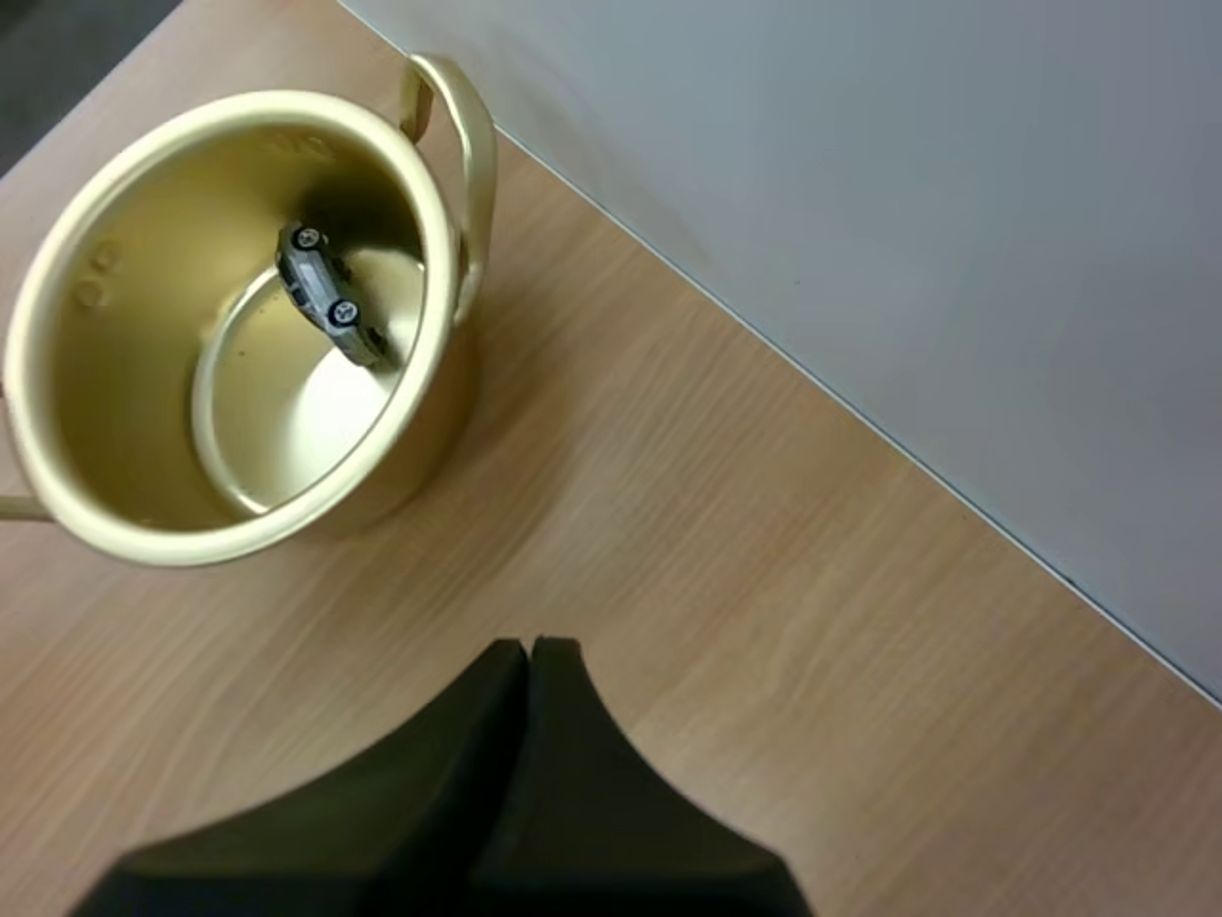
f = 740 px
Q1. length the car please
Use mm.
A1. 61

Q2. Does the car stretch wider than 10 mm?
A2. Yes.

